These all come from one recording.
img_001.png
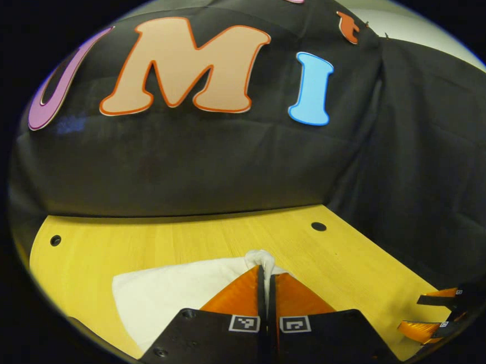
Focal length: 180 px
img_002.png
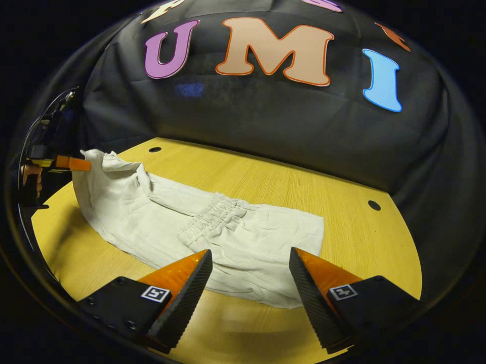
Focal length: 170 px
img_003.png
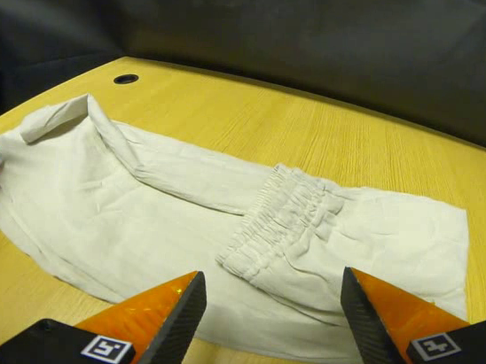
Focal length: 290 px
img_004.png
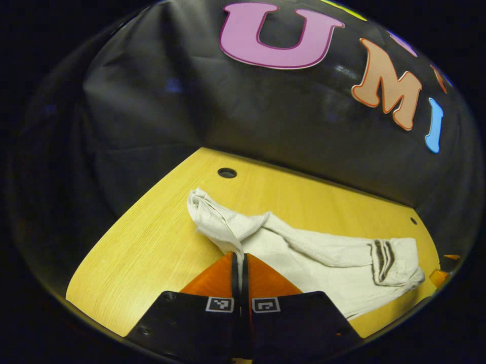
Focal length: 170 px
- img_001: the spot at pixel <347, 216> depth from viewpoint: 0.766 meters.
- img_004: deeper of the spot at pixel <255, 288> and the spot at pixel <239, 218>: The spot at pixel <239, 218>.
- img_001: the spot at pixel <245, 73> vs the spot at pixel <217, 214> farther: The spot at pixel <217, 214>.
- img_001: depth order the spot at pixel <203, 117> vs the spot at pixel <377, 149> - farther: The spot at pixel <377, 149>.
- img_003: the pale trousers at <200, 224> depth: 0.280 meters.
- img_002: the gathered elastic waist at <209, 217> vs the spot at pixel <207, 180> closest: The gathered elastic waist at <209, 217>.
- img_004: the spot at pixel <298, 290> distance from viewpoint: 0.079 meters.
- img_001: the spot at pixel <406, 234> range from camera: 0.519 meters.
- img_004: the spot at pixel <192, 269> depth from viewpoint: 0.187 meters.
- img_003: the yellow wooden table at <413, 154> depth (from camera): 0.434 meters.
